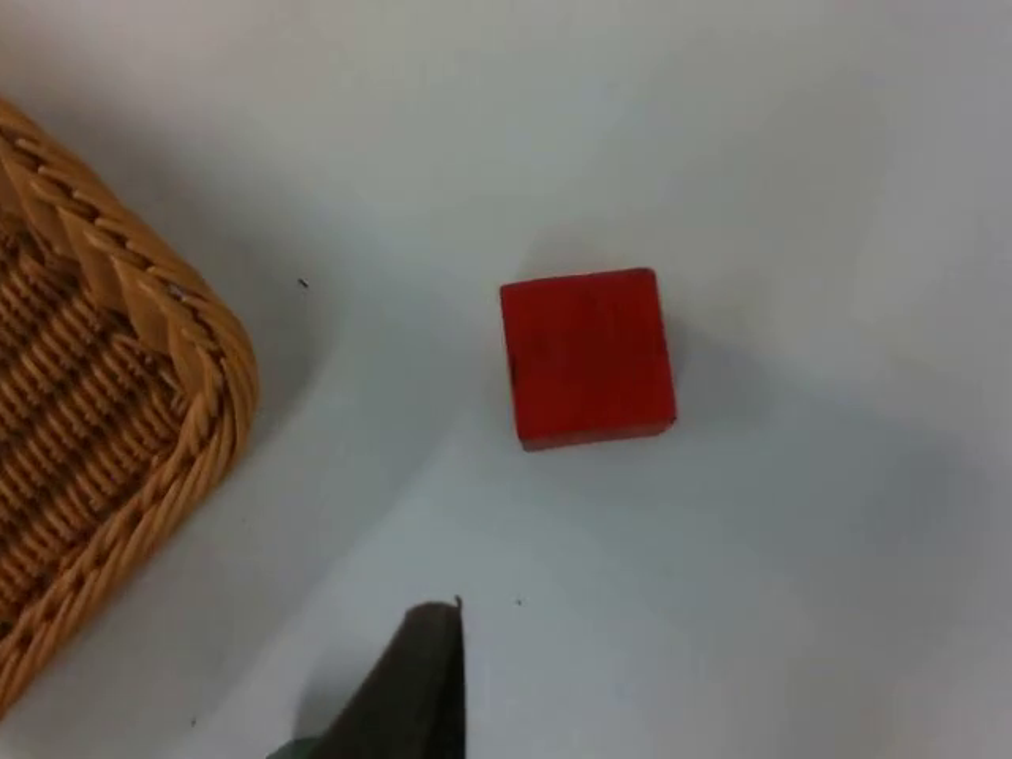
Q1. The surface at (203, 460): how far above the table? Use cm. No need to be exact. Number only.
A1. 7

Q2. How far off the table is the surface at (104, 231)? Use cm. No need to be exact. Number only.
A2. 6

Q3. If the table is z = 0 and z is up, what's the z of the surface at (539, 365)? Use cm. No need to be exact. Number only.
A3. 5

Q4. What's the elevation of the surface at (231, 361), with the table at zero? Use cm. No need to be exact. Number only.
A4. 7

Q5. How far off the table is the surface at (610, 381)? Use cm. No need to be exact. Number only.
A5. 5

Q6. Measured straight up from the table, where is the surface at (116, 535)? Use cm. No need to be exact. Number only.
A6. 7

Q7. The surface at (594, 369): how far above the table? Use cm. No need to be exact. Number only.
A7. 5

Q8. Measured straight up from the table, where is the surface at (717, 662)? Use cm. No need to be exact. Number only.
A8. 0

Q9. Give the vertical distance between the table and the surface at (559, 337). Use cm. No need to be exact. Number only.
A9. 5

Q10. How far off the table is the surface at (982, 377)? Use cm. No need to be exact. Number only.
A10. 0

